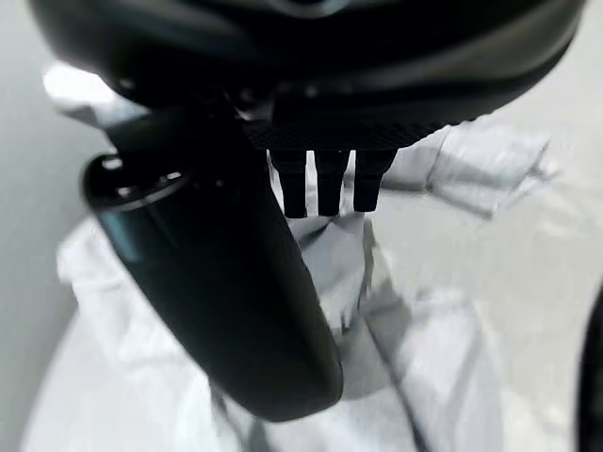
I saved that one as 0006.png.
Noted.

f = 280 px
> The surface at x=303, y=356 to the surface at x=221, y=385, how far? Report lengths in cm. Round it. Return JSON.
{"value_cm": 2}
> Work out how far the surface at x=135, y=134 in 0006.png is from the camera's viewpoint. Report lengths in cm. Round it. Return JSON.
{"value_cm": 5}
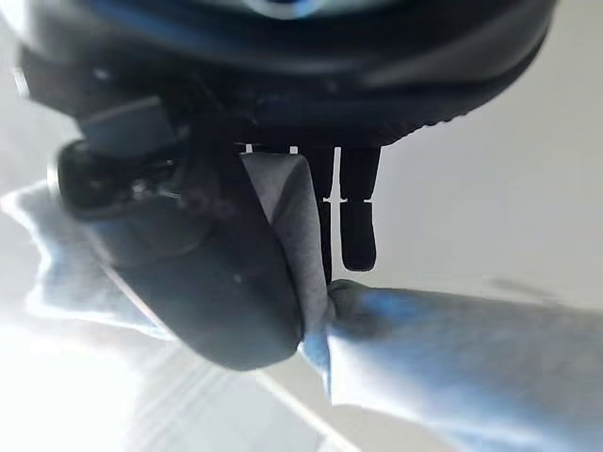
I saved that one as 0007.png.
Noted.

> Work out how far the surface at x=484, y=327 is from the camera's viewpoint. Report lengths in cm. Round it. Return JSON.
{"value_cm": 10}
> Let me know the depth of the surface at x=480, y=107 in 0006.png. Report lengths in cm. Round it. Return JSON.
{"value_cm": 6}
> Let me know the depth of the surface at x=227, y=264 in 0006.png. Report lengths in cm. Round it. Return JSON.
{"value_cm": 5}
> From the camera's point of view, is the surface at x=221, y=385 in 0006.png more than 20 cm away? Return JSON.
{"value": false}
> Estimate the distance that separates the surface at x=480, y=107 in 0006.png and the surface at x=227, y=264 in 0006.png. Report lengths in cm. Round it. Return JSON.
{"value_cm": 6}
